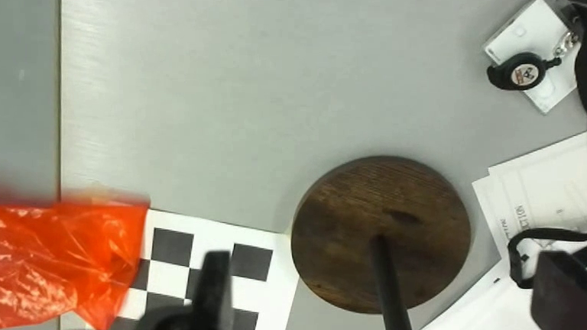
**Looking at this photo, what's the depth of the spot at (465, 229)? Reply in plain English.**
Measured from the camera, the spot at (465, 229) is 52.3 cm away.

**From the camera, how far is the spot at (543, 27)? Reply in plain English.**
As far as I can tell, the spot at (543, 27) is 44.1 cm from the camera.

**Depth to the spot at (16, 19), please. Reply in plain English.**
The spot at (16, 19) appears at a camera distance of 47.2 cm.

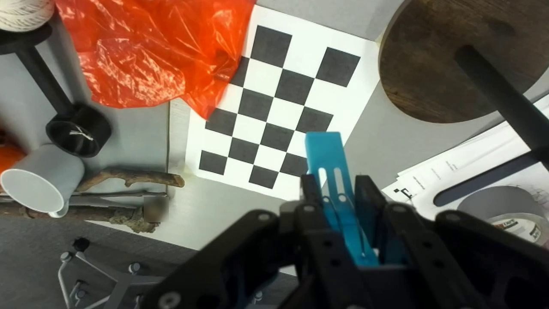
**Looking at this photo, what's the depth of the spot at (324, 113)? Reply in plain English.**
Measured from the camera, the spot at (324, 113) is 40.4 cm away.

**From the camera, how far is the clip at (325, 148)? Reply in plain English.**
As far as I can tell, the clip at (325, 148) is 18.5 cm from the camera.

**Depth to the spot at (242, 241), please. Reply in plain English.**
The spot at (242, 241) appears at a camera distance of 10.5 cm.

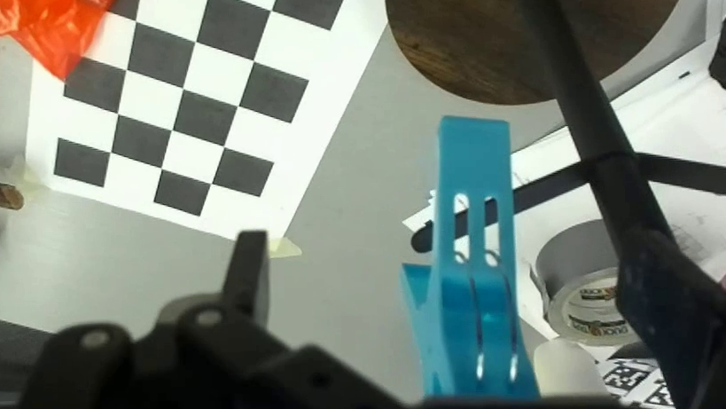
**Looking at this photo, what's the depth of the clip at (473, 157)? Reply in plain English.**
Measured from the camera, the clip at (473, 157) is 20.0 cm away.

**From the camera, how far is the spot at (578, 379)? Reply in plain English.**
As far as I can tell, the spot at (578, 379) is 61.2 cm from the camera.

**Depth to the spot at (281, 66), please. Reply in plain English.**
The spot at (281, 66) appears at a camera distance of 43.2 cm.

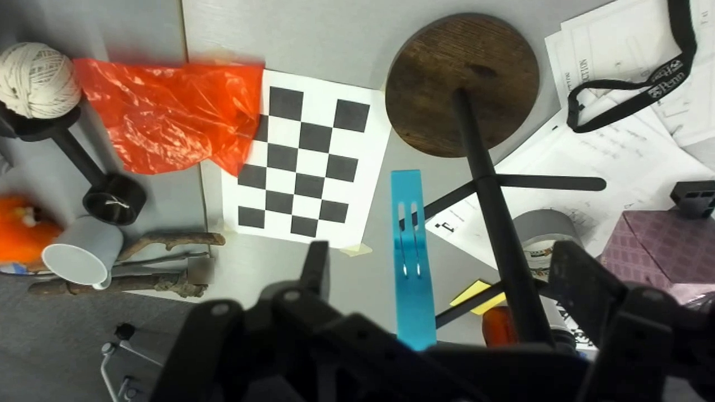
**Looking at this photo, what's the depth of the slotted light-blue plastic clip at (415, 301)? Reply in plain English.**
Measured from the camera, the slotted light-blue plastic clip at (415, 301) is 24.5 cm away.

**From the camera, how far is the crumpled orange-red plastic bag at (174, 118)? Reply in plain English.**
As far as I can tell, the crumpled orange-red plastic bag at (174, 118) is 49.3 cm from the camera.

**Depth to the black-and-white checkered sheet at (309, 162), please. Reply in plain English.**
The black-and-white checkered sheet at (309, 162) appears at a camera distance of 55.1 cm.

